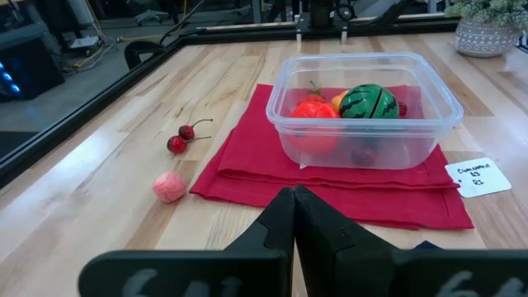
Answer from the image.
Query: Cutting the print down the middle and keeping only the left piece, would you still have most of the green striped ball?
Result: no
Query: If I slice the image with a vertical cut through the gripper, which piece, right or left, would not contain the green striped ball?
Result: left
